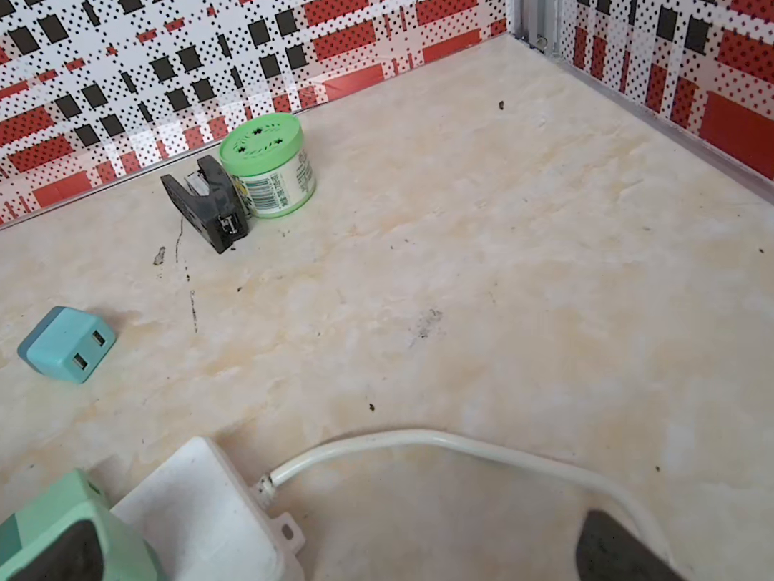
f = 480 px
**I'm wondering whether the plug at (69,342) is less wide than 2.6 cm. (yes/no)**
no

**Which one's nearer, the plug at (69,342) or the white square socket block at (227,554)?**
the white square socket block

